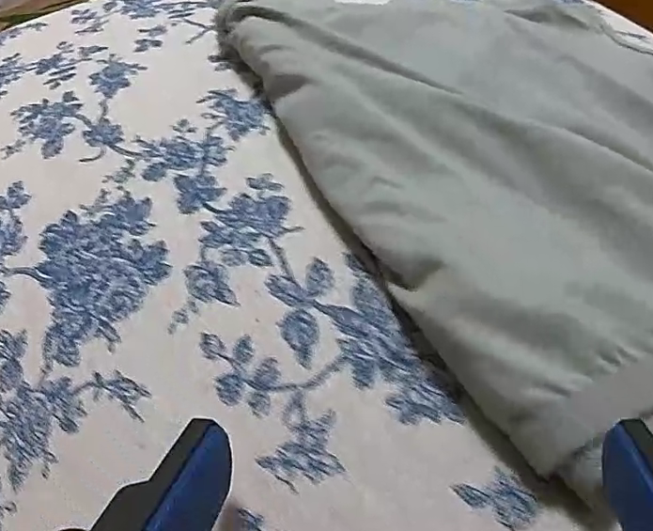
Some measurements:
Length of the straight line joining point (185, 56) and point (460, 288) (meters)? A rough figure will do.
Somewhere around 0.20 m.
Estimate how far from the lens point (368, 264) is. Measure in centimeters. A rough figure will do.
Around 18 cm.
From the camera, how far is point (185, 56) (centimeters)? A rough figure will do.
Roughly 27 cm from the viewpoint.
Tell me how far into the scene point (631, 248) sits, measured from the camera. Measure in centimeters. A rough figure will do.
16 cm, roughly.
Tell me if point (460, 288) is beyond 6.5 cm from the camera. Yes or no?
yes
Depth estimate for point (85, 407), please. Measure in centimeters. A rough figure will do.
Looks like 14 cm.
